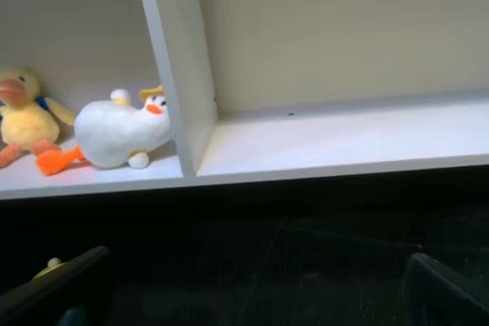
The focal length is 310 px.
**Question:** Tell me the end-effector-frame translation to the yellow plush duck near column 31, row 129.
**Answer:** left by 12.2 in / down by 3.2 in / forward by 11.6 in

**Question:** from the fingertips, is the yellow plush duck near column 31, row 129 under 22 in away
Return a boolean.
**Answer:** true

